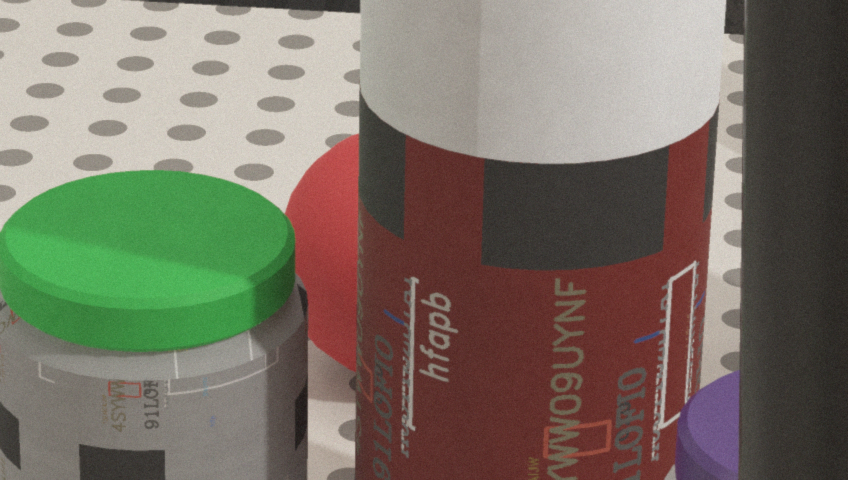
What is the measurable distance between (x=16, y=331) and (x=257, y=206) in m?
0.071

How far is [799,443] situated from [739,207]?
573mm

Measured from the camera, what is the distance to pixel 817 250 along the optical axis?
1.597 ft

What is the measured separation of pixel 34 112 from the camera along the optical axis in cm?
112.8

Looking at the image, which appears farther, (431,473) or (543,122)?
(431,473)

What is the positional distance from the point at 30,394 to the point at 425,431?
9.9 cm

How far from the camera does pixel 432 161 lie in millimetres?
753

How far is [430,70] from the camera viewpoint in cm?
74.3

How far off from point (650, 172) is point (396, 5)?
0.235 feet

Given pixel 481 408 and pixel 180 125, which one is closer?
pixel 481 408

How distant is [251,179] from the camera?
108.4 centimetres

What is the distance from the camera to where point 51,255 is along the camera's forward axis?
2.607 feet

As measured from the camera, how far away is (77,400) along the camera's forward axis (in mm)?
786

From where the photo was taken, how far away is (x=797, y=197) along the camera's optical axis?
0.486 m

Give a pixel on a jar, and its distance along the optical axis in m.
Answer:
(152, 333), 0.778 m

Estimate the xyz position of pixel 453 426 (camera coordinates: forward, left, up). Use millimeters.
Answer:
(781, -7, -46)

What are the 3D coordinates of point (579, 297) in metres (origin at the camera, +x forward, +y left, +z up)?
(0.761, -0.037, -0.014)

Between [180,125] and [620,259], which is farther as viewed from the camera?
[180,125]
